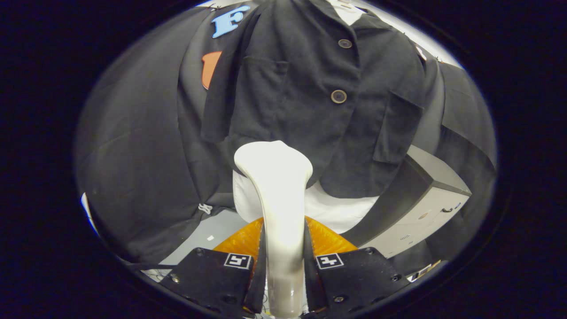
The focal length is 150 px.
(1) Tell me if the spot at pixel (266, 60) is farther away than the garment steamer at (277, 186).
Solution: yes
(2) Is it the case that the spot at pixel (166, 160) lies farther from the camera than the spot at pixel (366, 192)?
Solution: yes
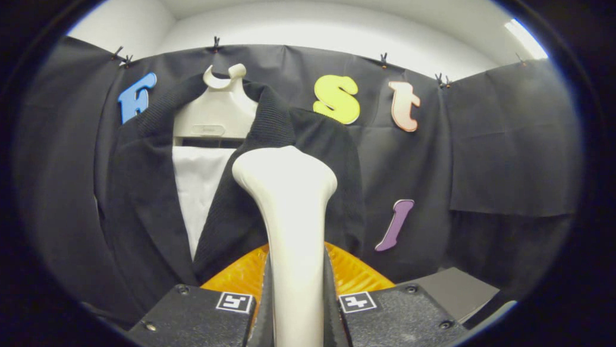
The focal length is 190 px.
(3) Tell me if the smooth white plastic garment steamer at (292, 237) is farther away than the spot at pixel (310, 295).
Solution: yes
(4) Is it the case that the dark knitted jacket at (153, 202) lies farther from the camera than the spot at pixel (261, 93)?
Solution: no
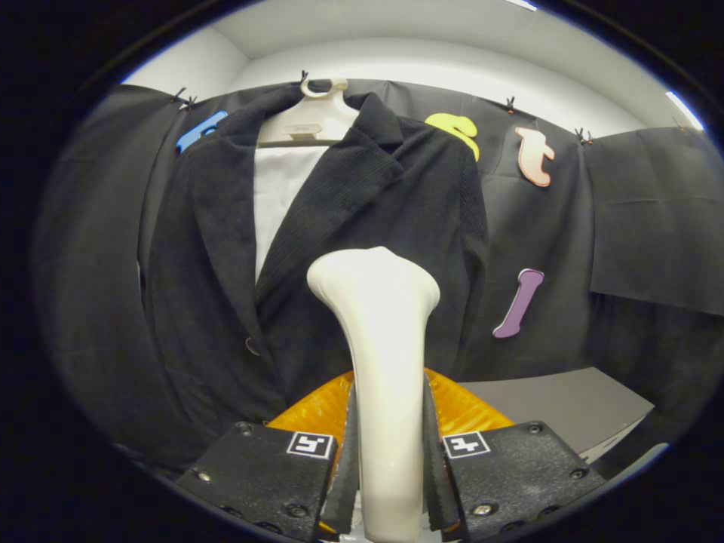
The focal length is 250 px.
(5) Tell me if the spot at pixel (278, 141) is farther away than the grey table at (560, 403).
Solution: no
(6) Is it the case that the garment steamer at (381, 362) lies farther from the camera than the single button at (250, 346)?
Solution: no
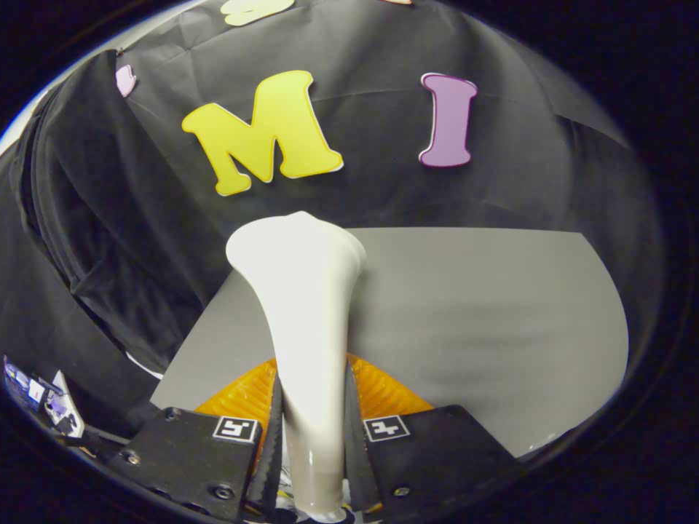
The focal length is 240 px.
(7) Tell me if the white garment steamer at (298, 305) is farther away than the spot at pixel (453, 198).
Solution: no
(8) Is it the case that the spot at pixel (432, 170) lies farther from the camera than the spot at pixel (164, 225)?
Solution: yes
